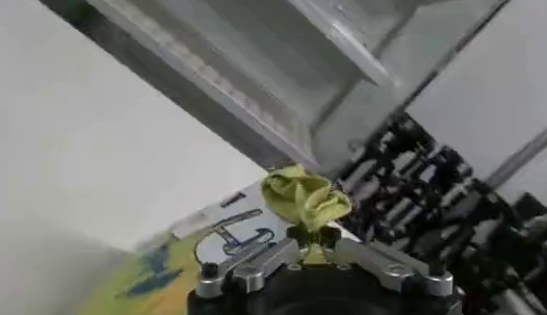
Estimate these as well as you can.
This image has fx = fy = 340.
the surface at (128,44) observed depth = 1.3 meters
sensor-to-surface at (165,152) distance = 0.5 meters
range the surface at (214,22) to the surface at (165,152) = 1.0 meters
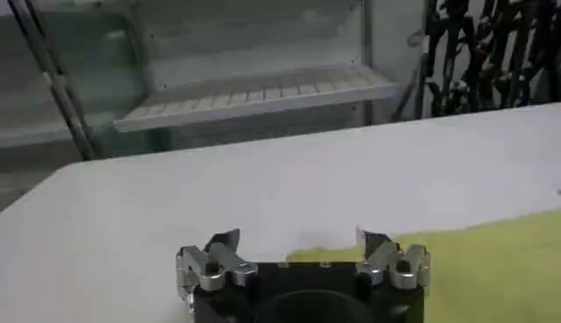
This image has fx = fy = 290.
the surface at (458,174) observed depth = 0.3 meters
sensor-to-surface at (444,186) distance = 0.3 meters
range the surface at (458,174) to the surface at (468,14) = 0.9 meters
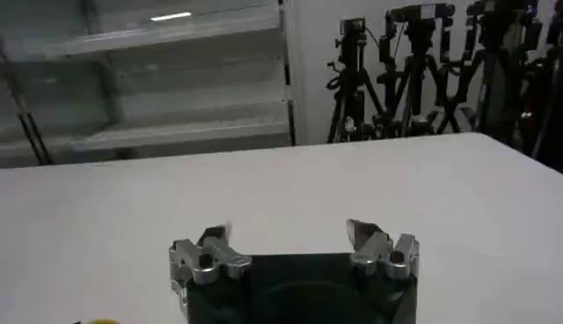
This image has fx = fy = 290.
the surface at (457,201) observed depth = 0.4 meters
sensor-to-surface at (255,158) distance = 0.6 meters
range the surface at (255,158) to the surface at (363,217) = 0.3 meters
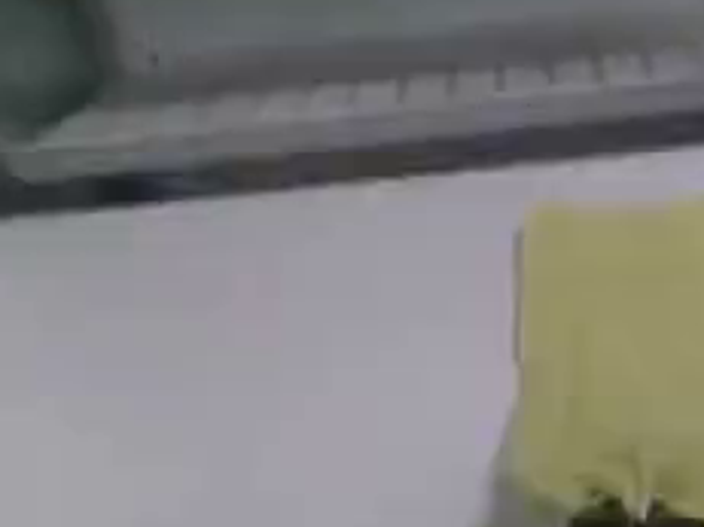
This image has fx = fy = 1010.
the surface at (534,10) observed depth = 1.4 meters
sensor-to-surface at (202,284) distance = 0.6 meters
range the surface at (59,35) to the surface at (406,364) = 1.1 meters
